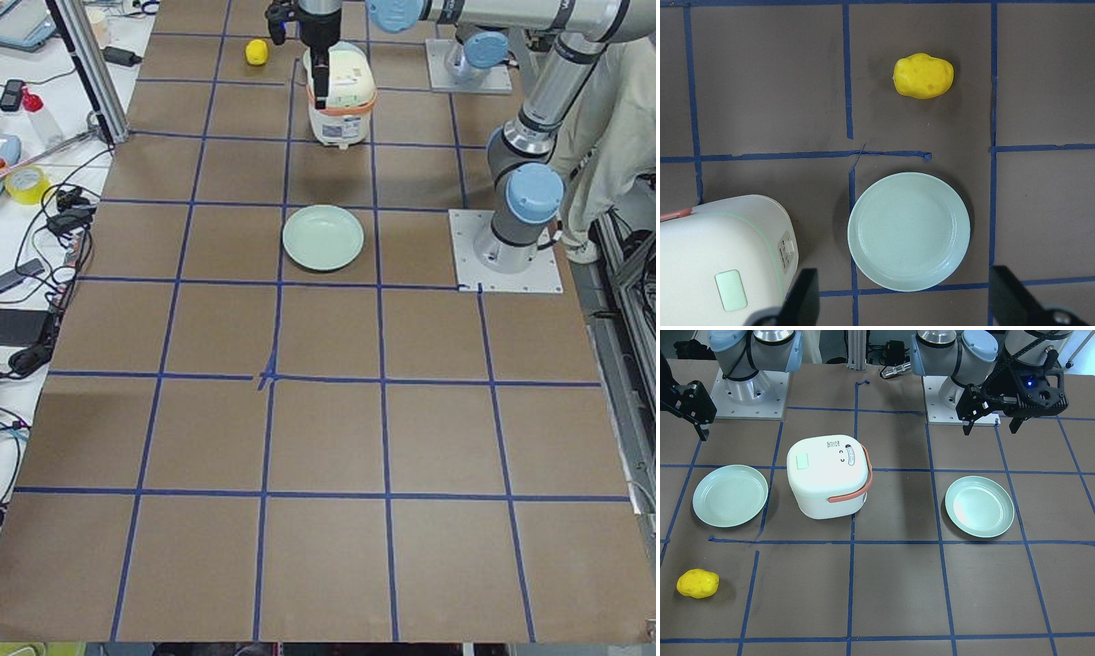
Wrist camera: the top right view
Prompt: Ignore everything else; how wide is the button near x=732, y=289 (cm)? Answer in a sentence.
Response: The real-world width of the button near x=732, y=289 is close to 2.7 centimeters.

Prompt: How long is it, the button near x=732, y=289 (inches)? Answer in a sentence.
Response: Measured along its longest side, the button near x=732, y=289 is about 1.8 inches.

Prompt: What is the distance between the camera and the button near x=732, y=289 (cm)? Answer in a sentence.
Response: The button near x=732, y=289 has a depth from the camera of 33.9 centimeters.

